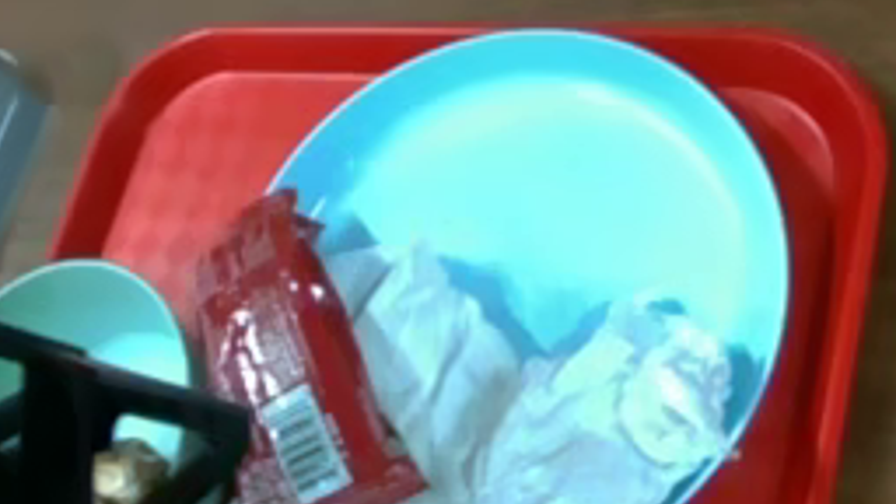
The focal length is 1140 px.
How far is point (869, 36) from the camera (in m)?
0.352
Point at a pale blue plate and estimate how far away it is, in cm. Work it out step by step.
Location: (537, 148)
Opposite edges: (497, 320), (696, 80)
Size in the image = sqrt((696 - 497)^2 + (320 - 80)^2) = 312 px
Real size ≈ 9.6 cm
Depth = focal length * real size / size in the image = 1140 * 9.6 / 312 = 35.1 cm
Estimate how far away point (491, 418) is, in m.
0.339
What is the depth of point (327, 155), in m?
0.403
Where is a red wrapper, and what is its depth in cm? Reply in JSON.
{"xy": [327, 467], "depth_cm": 33.0}
